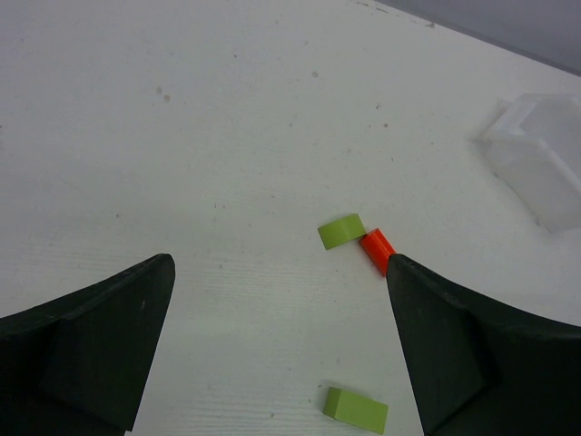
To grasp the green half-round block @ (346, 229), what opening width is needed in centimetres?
~2.5 cm
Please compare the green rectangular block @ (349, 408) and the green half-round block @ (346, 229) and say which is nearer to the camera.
The green rectangular block
